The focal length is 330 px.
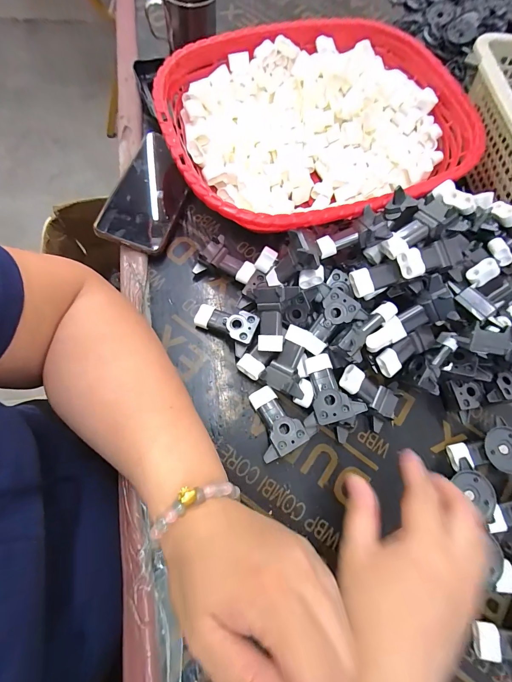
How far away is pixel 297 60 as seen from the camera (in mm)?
400

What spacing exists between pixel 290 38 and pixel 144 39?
0.24 meters

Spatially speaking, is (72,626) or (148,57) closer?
(72,626)

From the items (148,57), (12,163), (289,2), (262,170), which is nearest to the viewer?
(262,170)

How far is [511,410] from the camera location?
362 millimetres

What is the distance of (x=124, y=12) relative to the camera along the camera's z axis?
54.6 cm

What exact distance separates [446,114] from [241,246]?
0.31 m

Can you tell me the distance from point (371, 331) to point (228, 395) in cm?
15.4

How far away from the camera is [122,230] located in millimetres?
359

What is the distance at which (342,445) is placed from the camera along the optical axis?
331 millimetres

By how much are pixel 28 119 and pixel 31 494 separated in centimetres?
161.9

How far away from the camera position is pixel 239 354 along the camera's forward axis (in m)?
0.33

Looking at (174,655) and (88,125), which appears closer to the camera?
(174,655)

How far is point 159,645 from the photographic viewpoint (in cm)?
26.0

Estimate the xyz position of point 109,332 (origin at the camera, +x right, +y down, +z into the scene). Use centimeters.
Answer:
(-12.3, -0.7, 27.4)

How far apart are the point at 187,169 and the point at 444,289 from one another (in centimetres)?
26.4

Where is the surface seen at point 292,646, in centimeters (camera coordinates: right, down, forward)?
(1.6, 13.5, 14.3)

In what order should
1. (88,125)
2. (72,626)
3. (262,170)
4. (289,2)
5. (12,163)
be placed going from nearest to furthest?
1. (72,626)
2. (262,170)
3. (289,2)
4. (12,163)
5. (88,125)

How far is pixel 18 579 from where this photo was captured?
7.54 inches

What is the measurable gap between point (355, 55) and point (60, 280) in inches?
17.45

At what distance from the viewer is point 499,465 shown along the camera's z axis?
317mm

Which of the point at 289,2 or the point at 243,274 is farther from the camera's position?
the point at 289,2

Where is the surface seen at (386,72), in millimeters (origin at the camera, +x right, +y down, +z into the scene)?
(166, -341, 414)
